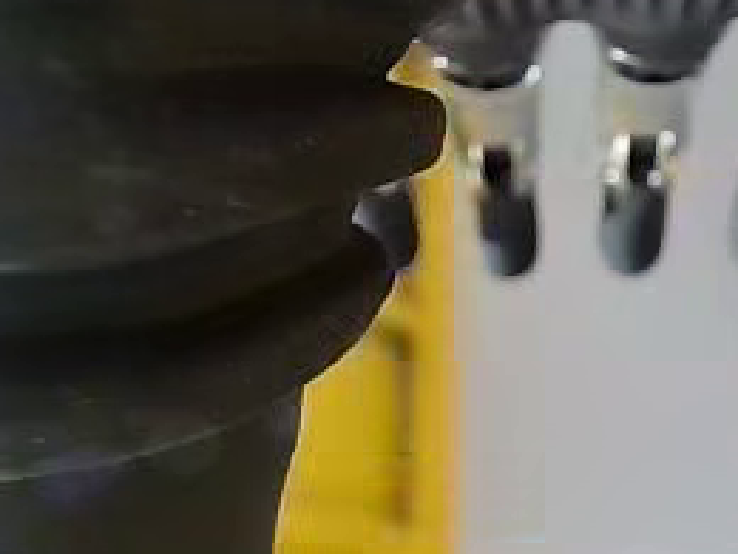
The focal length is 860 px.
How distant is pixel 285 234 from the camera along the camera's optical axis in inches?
2.78

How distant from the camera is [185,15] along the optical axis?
54 millimetres

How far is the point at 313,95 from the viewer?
0.064 metres

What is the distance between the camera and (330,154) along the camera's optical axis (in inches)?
2.55

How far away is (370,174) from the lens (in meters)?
0.070

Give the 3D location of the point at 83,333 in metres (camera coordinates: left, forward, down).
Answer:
(0.019, 0.064, 0.004)

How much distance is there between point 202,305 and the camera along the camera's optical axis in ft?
0.221

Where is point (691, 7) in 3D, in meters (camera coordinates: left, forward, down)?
(-0.036, 0.094, -0.030)

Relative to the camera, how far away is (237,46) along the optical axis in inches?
2.28

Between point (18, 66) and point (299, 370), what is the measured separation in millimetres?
32

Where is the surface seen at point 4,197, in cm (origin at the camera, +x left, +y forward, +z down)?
(2.0, 5.5, -0.4)

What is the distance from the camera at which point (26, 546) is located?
7.1 centimetres

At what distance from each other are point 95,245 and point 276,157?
0.013 meters

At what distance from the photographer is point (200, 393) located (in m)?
0.066
